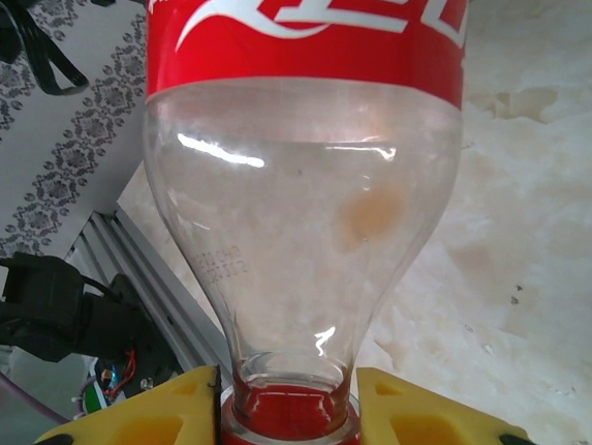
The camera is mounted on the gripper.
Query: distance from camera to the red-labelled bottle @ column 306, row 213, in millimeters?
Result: 72 millimeters
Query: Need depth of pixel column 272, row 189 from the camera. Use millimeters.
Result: 71 millimeters
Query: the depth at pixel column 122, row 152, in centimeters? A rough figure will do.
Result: 69 centimeters
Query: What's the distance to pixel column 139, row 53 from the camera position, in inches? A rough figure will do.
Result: 26 inches
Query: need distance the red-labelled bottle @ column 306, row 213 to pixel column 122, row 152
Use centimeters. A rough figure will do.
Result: 70 centimeters
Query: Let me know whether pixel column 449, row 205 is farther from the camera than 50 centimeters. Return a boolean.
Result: false
